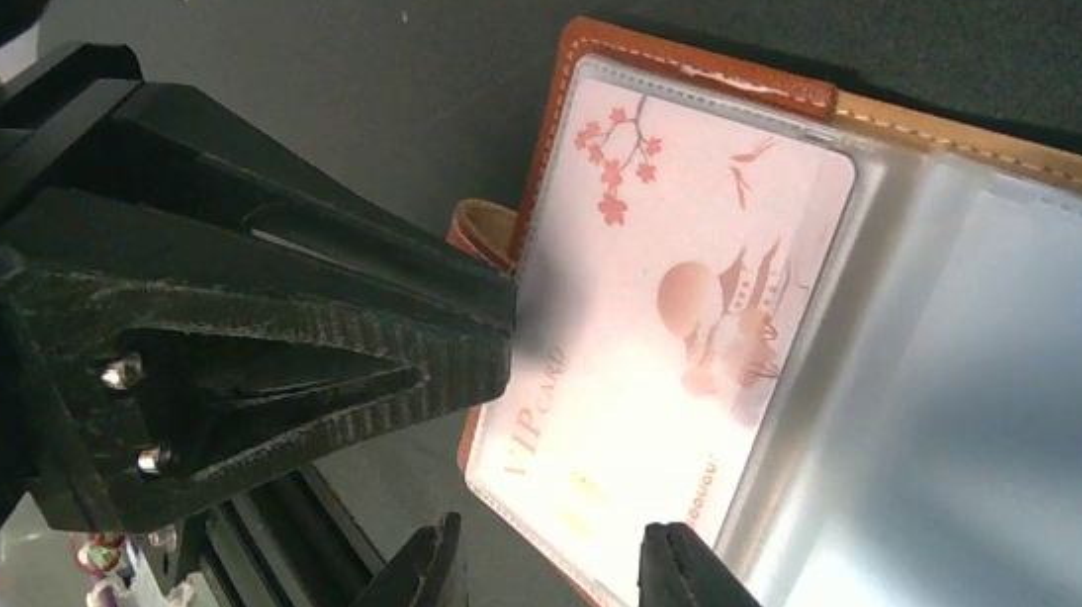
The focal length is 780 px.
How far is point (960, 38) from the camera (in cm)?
10.1
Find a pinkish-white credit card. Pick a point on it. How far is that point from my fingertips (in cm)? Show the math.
Where the fingertips would meet: at (552, 564), depth: about 9.6 cm
Pinkish-white credit card: at (689, 204), depth: about 12.2 cm
Ahead = object depth - fingertip depth = 12.2 - 9.6 = 2.6 cm
Right of the fingertips: about 2.2 cm
Down from the fingertips: about -4.8 cm
Distance = sqrt(ahead^2 + right^2 + down^2) = sqrt(2.6^2 + 2.2^2 + (-4.8)^2) = 5.9 cm
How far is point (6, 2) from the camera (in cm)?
11.2
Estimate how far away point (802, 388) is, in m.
0.113
